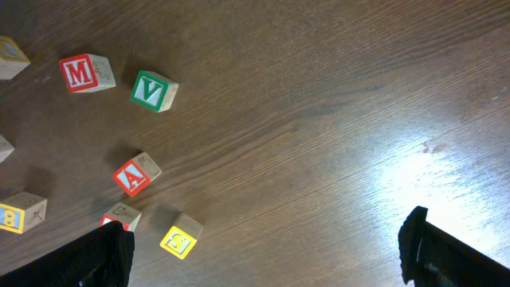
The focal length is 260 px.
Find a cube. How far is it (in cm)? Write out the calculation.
Pixel: (24, 207)
Endpoints: (23, 192), (23, 232)
Span in pixels = 232 − 192 = 40 px
Actual span ≈ 4.5 cm
Distance = focal length × actual span ÷ span in pixels = 260 × 4.5 ÷ 40 = 29.2 cm
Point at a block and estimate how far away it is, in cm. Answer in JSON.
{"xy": [85, 68], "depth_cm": 23.7}
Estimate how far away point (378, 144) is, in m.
0.275
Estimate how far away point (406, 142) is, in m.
0.274
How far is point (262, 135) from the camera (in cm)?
27.7
